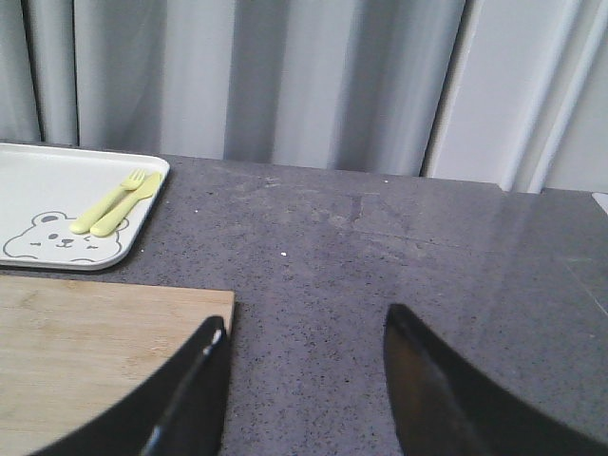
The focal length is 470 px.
How far is the spot at x=66, y=329 to the spot at x=606, y=131, in cm? Format: JSON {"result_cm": 76.9}
Compute the depth of the spot at x=426, y=413 in camera coordinates. (in cm) Format: JSON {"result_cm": 7.7}
Straight-line distance, the spot at x=426, y=413 to the spot at x=575, y=314, in cm? Format: JSON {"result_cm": 50.1}
